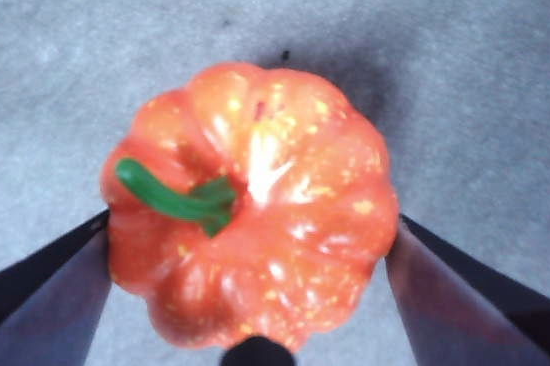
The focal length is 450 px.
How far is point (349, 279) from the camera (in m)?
0.097
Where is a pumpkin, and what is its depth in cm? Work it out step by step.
Pixel: (263, 206)
Edges: (106, 202), (398, 211)
Size in pixels = √((398 − 106)² + (211 − 202)²) = 292 px
True size ≈ 6.8 cm
Depth = focal length × true size / size in pixels = 450 × 6.8 / 292 = 10.5 cm
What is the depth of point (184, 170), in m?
0.103
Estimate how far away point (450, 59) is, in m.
0.158
